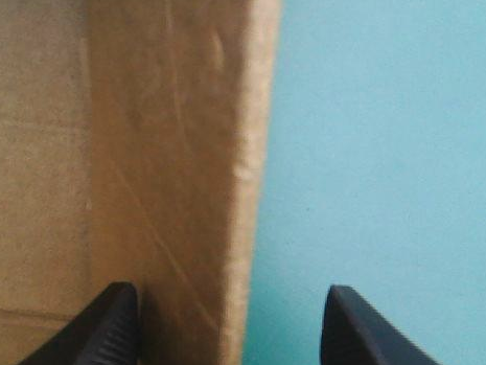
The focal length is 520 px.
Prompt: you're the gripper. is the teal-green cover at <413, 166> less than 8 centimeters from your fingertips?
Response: No

